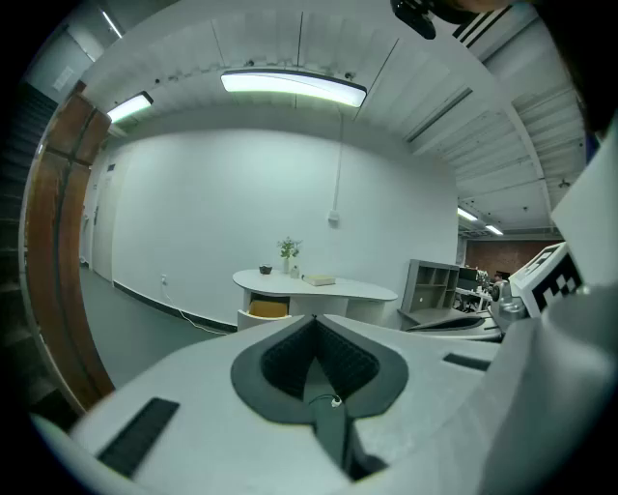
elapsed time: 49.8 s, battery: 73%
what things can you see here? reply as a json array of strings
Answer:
["gripper", "white curved table", "plant in a vase", "small dark bowl or cup", "flat light-coloured box or book", "yellowish seat", "grey shelf unit", "ceiling lights", "wall outlet with a cable", "brown wooden panel", "black and white marker"]
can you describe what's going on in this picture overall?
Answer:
it's a wide fisheye view of an indoor room with pale walls, a ribbed ceiling and long bright light fixtures. a white curved table stands by the wall with a few small items on it, and a gripper fills the front of the view. off to the right there's a grey shelf unit and a more cluttered area with a reddish-brown wall behind it.
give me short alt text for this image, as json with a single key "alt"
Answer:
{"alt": "fisheye view from a gripper camera of a pale room with a curved white table holding a small plant"}
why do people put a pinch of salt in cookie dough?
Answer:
a little salt balances the sweetness and brings out the other flavours.
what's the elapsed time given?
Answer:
the elapsed time is 49.8 s.
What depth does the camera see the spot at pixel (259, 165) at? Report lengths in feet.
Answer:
~4.3 feet
